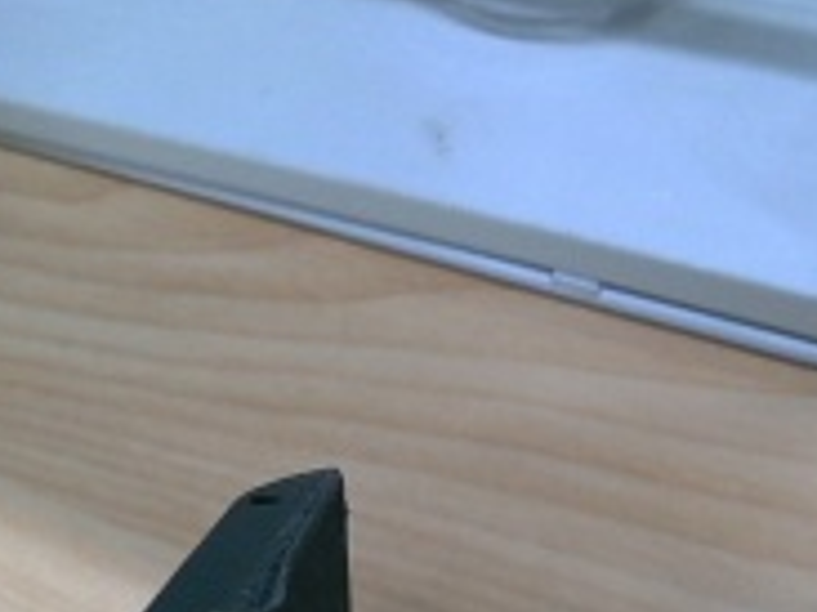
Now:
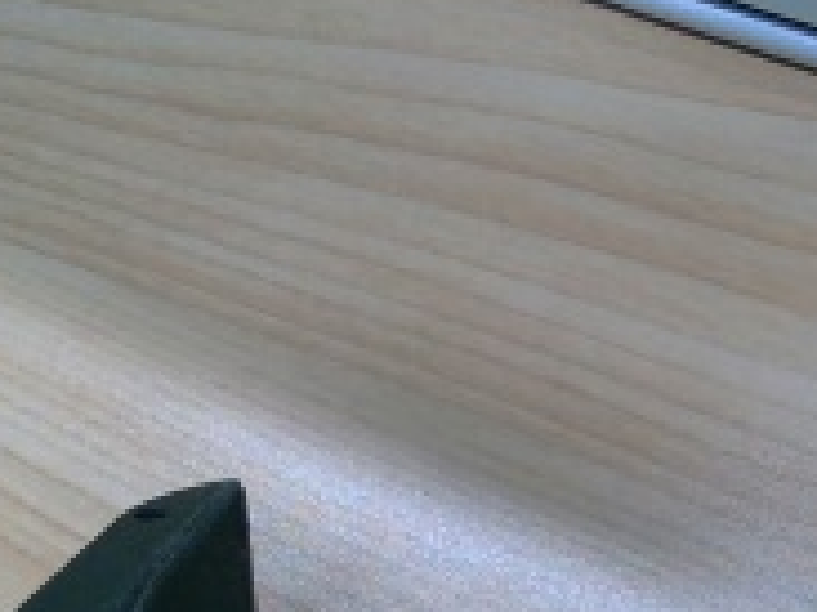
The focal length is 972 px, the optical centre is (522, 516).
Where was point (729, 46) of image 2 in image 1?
[682, 334]
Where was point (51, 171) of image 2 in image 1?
[142, 462]
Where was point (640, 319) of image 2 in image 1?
[614, 566]
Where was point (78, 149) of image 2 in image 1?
[163, 442]
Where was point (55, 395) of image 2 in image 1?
out of view
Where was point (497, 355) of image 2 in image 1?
[498, 601]
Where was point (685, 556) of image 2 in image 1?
out of view
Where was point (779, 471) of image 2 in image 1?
out of view
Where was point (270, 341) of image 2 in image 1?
hidden
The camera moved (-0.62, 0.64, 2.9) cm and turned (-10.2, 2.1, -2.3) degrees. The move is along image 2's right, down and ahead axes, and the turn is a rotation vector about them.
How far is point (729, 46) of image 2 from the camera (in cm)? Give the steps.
In image 1: (682, 334)
Lens distortion: small
Corrected for the turn = (682, 334) rotated by (10.2, -2.1, 2.3) degrees = (664, 155)
Disparity in y = 155 − 46 = 109 px
Pixels from centre = 155 − 516 = -361 px
Depth = (focal length × move down − pixels from centre × move ahead) ÷ disparity = (972 × 0.64 − (-361) × 2.9) ÷ 109 = (622.08 − (-1046.9)) ÷ 109 = 1668.98 ÷ 109 = 15.3 cm
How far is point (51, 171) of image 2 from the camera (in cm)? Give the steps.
In image 1: (142, 462)
Lens distortion: small
Corrected for the turn = (142, 462) rotated by (10.2, -2.1, 2.3) degrees = (95, 266)
Disparity in y = 266 − 171 = 95 px
Pixels from centre = 266 − 516 = -250 px
Depth = (focal length × move down − pixels from centre × move ahead) ÷ disparity = (972 × 0.64 − (-250) × 2.9) ÷ 95 = (622.08 − (-725)) ÷ 95 = 1347.08 ÷ 95 = 14.2 cm
